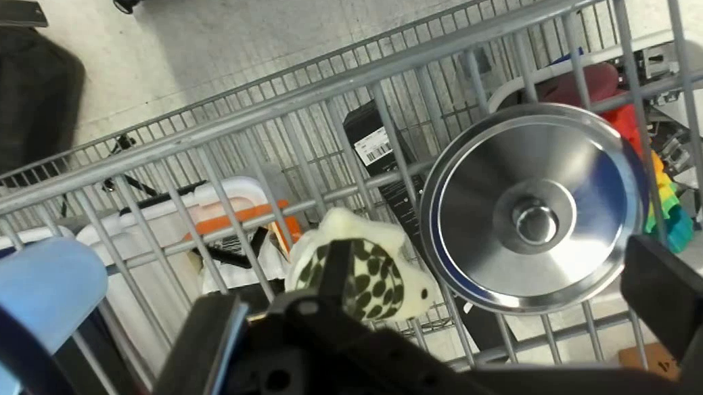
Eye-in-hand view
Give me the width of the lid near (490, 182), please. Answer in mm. Roughly 90 mm.
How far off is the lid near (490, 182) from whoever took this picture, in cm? I'd say 20.8 cm.
